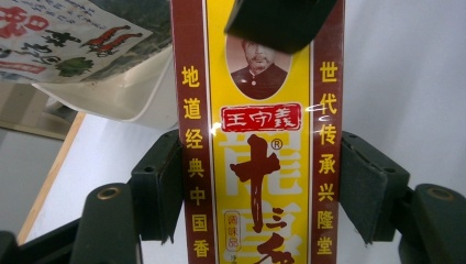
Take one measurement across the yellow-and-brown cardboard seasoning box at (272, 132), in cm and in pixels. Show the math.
Physical size ≈ 5.3 cm
Edge pixels: (180, 132), (341, 132)
Size in the image = 341 - 180 = 161 px
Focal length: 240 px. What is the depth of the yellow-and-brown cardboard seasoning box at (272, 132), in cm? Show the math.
Distance = focal length · physical size / size in the image = 240 · 5.3 / 161 = 7.9 cm
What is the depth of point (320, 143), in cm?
7.8
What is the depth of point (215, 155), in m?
0.080
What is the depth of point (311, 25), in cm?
6.3
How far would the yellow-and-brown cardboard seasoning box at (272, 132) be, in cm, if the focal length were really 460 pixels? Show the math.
Distance = focal length · physical size / size in the image = 460 · 5.3 / 161 = 15.1 cm
